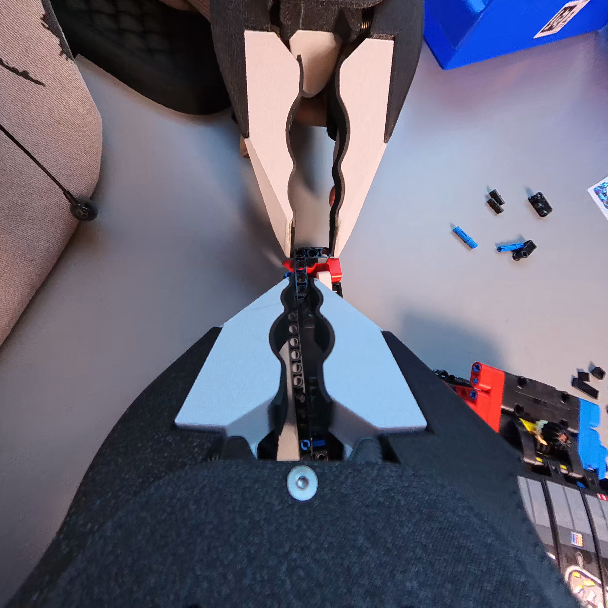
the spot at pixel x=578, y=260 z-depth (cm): 24.4
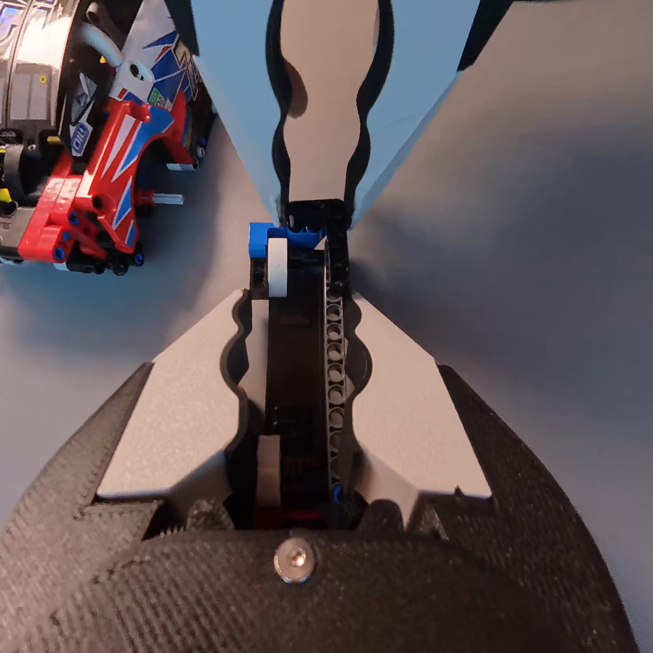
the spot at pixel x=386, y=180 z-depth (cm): 12.5
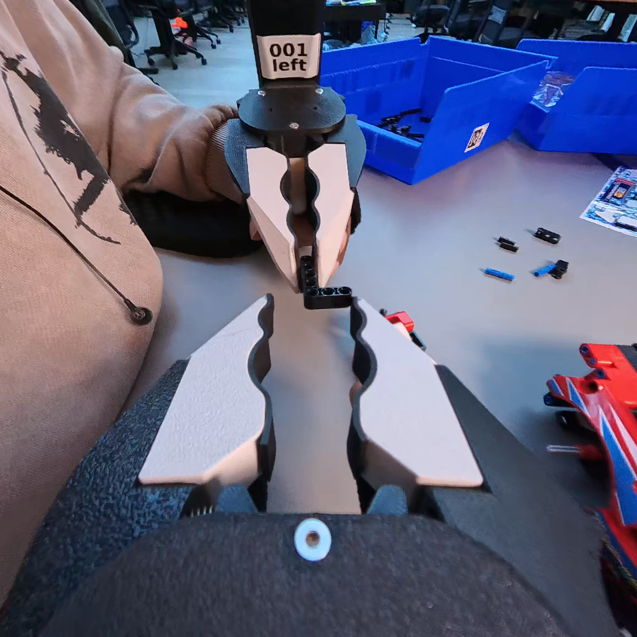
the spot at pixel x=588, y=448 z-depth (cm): 16.2
